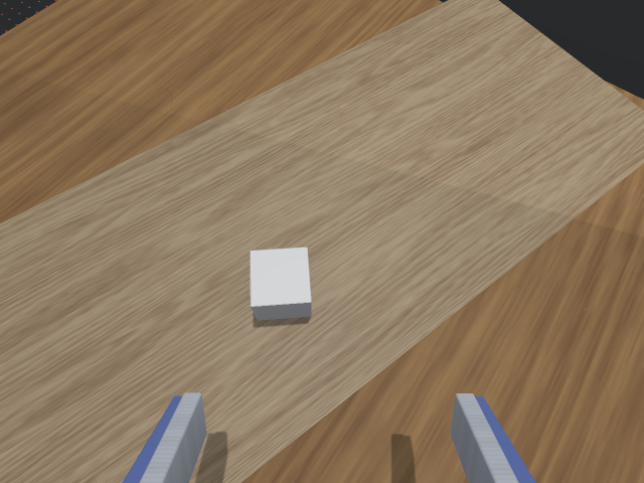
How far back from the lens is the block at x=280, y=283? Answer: 7.9 inches
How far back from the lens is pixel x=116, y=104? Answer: 11.3 inches
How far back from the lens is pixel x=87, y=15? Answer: 12.7 inches
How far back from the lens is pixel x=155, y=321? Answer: 8.7 inches
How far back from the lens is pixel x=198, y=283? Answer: 9.1 inches
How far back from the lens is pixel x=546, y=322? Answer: 9.0 inches
